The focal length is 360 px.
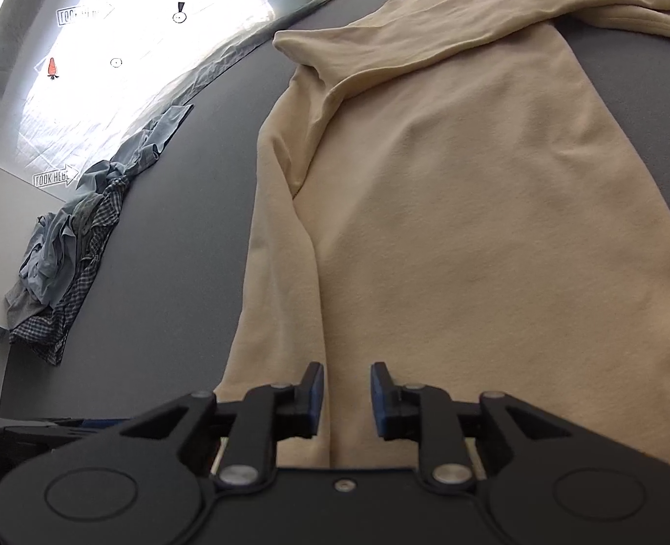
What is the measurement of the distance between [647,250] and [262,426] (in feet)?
0.536

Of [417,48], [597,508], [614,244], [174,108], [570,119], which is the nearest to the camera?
[597,508]

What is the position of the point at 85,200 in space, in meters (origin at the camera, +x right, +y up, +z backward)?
(-0.477, 0.139, -0.564)

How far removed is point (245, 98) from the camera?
18.19 inches

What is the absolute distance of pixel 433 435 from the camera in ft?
0.224

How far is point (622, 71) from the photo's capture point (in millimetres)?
157

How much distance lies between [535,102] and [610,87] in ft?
0.193

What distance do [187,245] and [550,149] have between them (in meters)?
0.339

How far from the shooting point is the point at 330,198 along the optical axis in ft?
0.791

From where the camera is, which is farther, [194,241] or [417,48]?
[194,241]

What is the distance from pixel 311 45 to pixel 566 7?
0.814 ft

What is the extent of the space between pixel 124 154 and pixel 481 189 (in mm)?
874

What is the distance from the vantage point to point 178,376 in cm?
28.0

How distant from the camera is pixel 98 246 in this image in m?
0.583

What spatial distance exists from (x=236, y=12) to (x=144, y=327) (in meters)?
0.568

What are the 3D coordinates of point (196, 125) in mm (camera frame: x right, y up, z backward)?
(-234, 247, -544)

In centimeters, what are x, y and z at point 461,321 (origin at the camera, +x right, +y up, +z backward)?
(5.8, -2.2, -15.9)

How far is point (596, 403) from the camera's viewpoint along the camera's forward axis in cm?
10.8

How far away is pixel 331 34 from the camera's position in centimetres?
33.2

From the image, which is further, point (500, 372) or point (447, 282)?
point (447, 282)

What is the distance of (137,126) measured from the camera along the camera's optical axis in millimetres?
756

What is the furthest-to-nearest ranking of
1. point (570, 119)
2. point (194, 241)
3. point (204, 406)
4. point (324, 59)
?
1. point (194, 241)
2. point (324, 59)
3. point (570, 119)
4. point (204, 406)
